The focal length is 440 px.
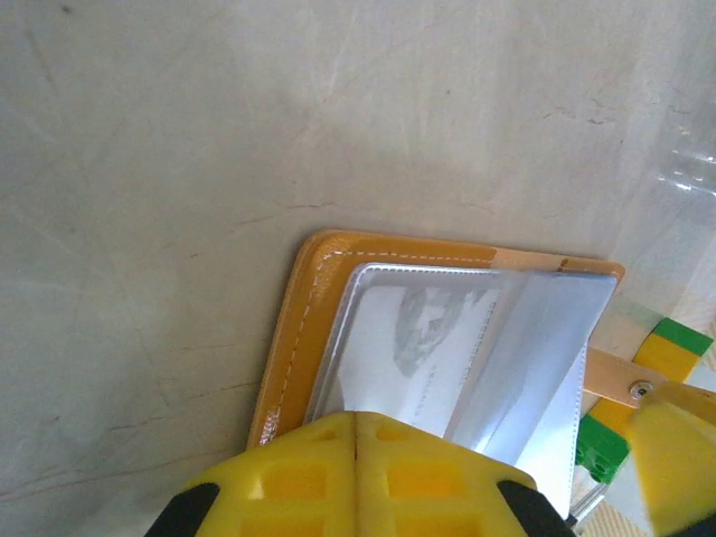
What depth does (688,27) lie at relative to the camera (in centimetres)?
12.8

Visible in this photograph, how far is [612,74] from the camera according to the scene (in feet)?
0.368

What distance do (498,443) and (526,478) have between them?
10.3cm

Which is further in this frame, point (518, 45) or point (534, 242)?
point (534, 242)

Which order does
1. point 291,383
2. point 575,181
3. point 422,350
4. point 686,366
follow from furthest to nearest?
point 686,366 > point 575,181 > point 422,350 > point 291,383

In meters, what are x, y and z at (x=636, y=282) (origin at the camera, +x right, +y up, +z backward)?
(0.145, -0.006, -0.222)

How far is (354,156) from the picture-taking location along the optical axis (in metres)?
0.071

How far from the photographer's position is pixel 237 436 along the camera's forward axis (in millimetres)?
84

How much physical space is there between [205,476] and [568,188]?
117 mm

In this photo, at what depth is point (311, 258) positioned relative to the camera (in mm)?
72

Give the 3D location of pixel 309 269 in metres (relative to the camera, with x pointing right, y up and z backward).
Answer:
(-0.007, 0.000, -0.072)

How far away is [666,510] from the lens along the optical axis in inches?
5.19

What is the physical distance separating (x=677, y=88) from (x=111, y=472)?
0.187 meters

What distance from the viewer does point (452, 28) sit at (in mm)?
72

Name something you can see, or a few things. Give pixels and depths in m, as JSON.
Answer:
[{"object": "grey-white credit card", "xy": [420, 348], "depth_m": 0.101}]

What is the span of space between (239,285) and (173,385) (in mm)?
19

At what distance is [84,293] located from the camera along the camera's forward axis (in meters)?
0.054

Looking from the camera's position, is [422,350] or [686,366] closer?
[422,350]
